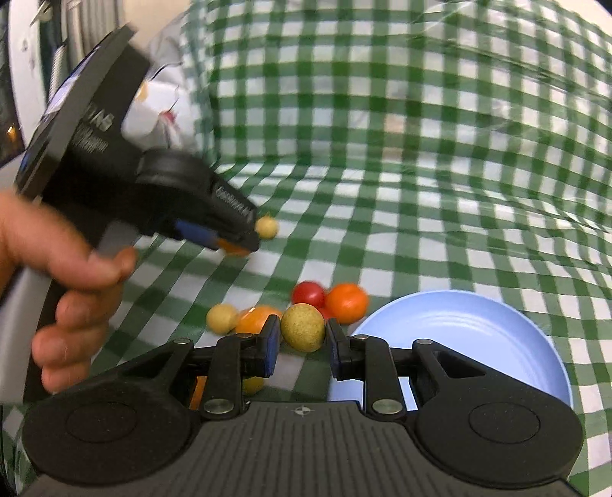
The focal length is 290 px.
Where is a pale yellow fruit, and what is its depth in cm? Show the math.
Location: (302, 323)
Opposite edges: (302, 303), (302, 351)
Apparent size = 351 − 303 = 48 px
Actual size ≈ 2.5 cm
Distance = focal length × actual size ÷ apparent size = 290 × 2.5 ÷ 48 = 15.1 cm
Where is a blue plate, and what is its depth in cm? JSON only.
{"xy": [485, 330], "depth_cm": 21.4}
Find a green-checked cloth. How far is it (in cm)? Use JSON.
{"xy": [417, 145], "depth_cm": 42.7}
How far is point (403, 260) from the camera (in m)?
0.300
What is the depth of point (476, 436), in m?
0.040
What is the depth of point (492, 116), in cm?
35.6
